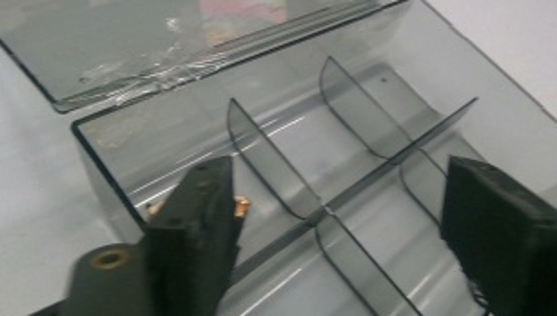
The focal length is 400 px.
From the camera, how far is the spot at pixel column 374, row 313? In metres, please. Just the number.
0.154
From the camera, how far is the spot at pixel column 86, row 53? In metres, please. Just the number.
0.157
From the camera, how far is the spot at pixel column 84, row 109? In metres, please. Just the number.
0.126
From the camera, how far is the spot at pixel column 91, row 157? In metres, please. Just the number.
0.116
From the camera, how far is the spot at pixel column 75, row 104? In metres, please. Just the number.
0.127
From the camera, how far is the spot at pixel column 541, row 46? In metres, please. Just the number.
0.311
